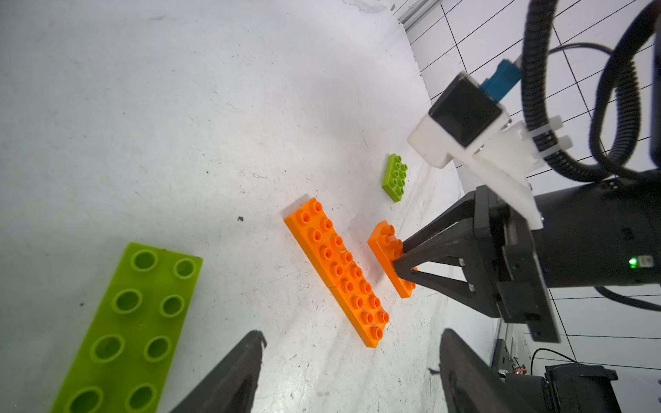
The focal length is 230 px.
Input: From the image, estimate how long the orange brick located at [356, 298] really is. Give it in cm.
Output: 6.2 centimetres
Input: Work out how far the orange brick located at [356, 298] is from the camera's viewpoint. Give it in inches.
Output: 7.4 inches
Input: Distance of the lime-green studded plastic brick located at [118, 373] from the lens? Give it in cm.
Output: 8.9 centimetres
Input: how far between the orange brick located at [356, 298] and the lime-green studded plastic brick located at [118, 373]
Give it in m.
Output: 0.141 metres
